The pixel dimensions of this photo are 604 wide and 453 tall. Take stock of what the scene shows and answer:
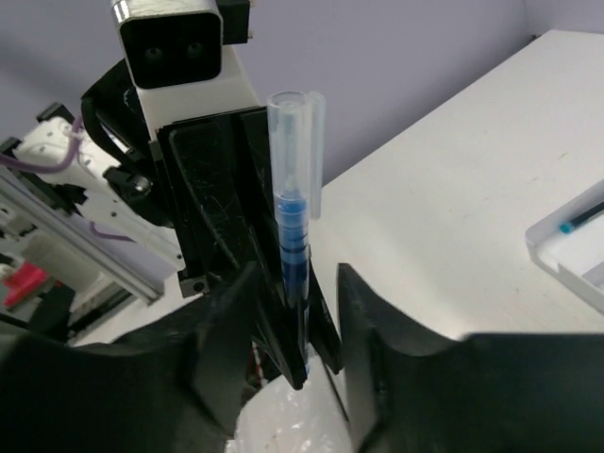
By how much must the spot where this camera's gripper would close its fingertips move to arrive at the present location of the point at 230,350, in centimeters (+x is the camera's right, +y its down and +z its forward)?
(-1.9, 2.0, -3.4)

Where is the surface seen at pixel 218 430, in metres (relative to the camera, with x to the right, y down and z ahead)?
(-0.026, 0.058, 0.102)

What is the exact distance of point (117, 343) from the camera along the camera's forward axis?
0.236 feet

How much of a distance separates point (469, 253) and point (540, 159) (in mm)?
190

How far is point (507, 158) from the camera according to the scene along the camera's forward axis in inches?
22.63

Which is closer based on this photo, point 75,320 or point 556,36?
point 556,36

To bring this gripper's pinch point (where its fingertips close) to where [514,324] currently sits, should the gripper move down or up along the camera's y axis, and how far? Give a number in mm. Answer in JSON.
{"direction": "down", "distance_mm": 91}

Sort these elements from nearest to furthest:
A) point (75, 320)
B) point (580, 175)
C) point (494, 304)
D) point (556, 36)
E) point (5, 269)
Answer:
point (494, 304), point (580, 175), point (556, 36), point (75, 320), point (5, 269)

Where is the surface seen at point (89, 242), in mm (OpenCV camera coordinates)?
(-431, 36, 716)

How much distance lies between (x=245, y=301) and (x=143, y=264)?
2.407 feet

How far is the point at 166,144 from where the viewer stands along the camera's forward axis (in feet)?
0.568

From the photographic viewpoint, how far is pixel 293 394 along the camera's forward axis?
19.05 inches

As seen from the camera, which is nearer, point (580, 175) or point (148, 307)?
point (580, 175)

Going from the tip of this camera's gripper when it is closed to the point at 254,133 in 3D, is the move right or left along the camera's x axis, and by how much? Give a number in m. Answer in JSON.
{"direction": "left", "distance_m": 0.021}

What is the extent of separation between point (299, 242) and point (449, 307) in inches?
15.40

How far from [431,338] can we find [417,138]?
2.327 feet

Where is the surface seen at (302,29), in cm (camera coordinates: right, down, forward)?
(-1.4, -34.9, 66.2)

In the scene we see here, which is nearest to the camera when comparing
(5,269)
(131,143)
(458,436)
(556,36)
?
(458,436)

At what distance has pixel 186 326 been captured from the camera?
0.084 m

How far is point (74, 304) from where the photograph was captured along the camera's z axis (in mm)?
1025

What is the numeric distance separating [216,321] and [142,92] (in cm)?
12.8

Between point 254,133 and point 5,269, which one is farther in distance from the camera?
point 5,269

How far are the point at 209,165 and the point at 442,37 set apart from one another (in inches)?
29.49

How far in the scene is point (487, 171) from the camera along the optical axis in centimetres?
57.7

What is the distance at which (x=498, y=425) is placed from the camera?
0.114 ft

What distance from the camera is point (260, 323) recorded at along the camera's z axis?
0.536 feet

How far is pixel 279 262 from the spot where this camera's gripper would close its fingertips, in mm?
17
